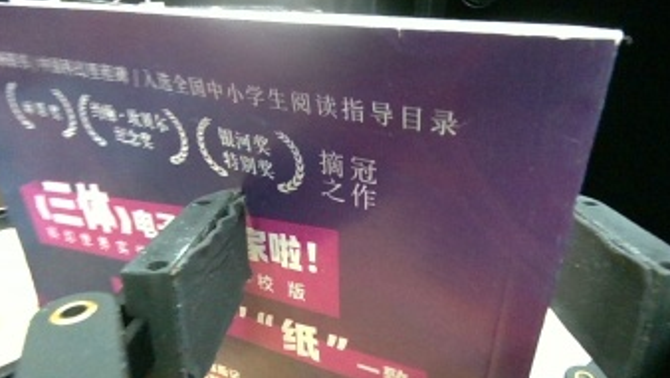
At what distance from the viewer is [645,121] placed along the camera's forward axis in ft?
3.497

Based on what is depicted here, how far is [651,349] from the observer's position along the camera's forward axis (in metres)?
0.073

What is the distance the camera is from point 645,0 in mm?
1014

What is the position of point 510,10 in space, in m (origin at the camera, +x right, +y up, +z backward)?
(0.558, 0.567, -1.346)

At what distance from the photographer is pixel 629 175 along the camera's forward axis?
3.707 ft

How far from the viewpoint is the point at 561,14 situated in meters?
1.202

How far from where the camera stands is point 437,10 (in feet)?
4.812

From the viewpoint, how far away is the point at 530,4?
128.1 centimetres

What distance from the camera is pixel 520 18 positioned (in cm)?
132.0

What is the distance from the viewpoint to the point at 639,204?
1.125 m
